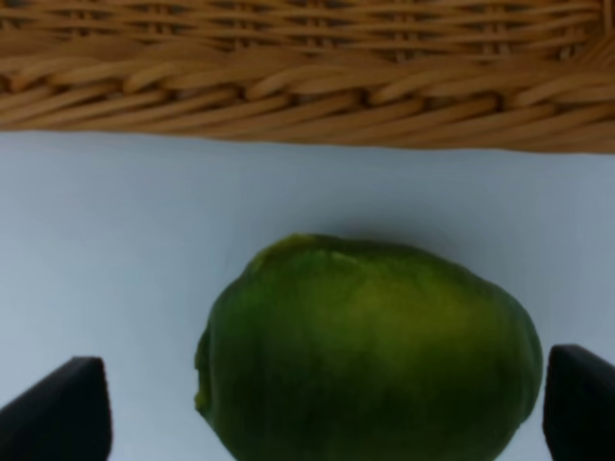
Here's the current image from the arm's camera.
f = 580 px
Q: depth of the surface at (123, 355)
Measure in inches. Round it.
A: ~7 in
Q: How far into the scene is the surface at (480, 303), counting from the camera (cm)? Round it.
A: ~14 cm
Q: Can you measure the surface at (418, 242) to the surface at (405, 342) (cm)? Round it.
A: ~7 cm
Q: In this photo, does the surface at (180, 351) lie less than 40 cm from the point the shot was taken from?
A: yes
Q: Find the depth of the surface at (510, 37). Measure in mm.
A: ~195 mm
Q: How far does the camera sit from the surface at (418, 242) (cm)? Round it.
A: ~19 cm
